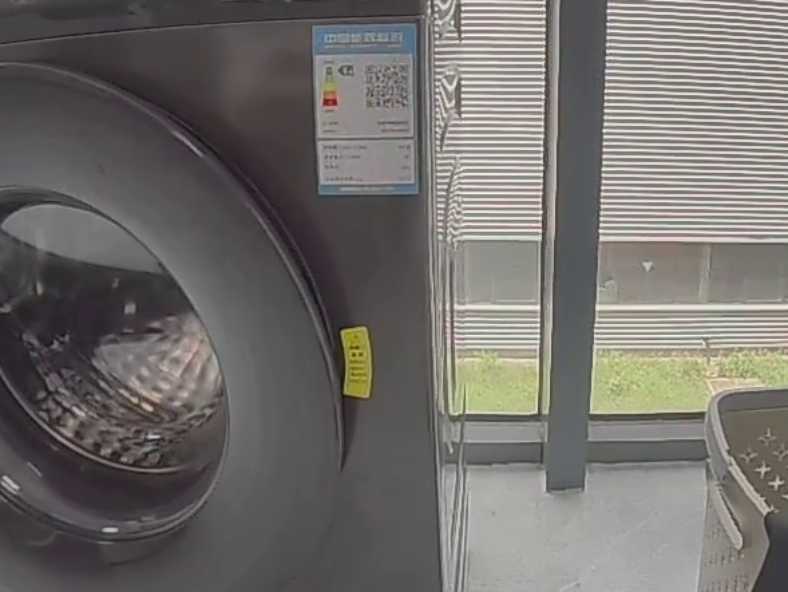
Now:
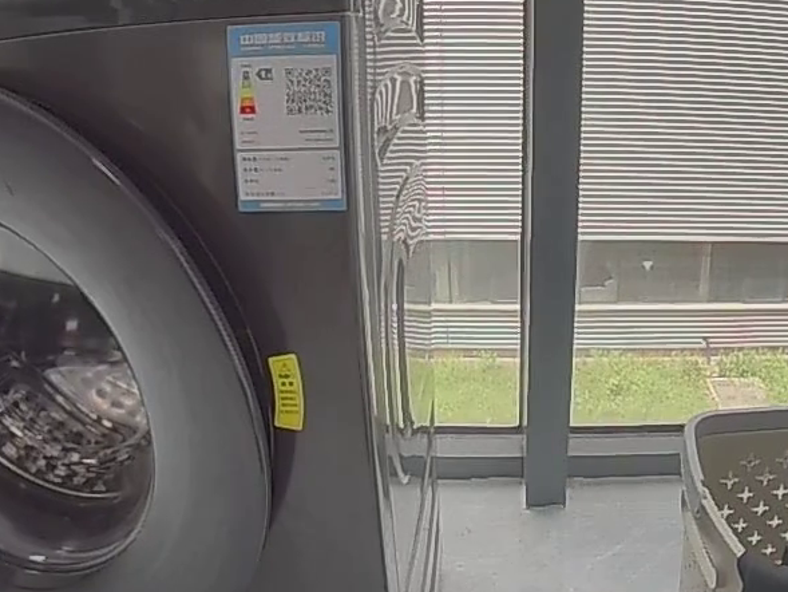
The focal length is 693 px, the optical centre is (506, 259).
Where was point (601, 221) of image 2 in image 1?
[607, 222]
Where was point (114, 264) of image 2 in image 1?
[201, 243]
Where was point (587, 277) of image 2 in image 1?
[599, 275]
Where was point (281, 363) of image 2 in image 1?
[352, 336]
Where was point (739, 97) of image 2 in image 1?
[748, 97]
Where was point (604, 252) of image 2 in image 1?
[607, 253]
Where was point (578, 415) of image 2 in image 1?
[596, 404]
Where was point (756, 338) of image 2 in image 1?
[764, 329]
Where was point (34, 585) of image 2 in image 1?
[105, 557]
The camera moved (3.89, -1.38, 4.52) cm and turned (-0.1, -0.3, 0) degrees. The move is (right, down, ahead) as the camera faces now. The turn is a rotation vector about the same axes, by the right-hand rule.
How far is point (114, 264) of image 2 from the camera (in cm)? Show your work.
Same point in image 1: (201, 243)
Lens distortion: too large to triangulate
Depth ~ 37.4 cm
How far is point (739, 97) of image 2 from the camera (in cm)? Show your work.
Same point in image 1: (748, 97)
Lens distortion: too large to triangulate
Depth ~ 103.2 cm
